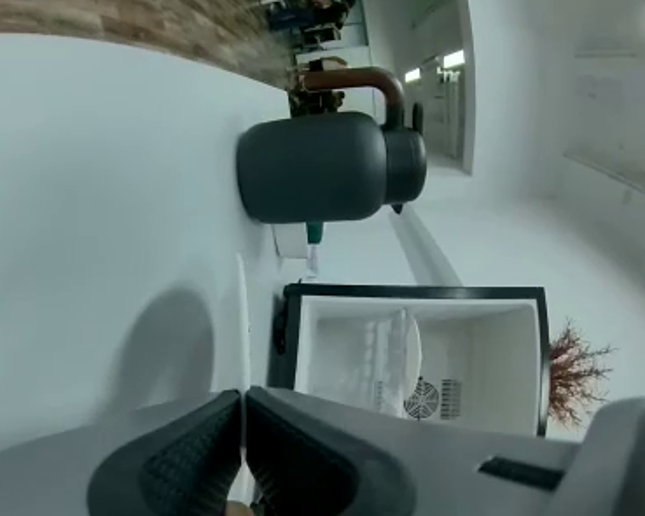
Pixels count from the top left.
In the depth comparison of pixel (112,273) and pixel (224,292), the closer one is pixel (112,273).
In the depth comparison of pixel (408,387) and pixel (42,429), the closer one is pixel (42,429).
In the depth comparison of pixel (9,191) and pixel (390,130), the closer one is pixel (9,191).
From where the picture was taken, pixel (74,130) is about 7.9 centimetres away.
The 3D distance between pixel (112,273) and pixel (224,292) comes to 15.3 centimetres.
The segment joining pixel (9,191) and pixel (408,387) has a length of 52.1 centimetres.
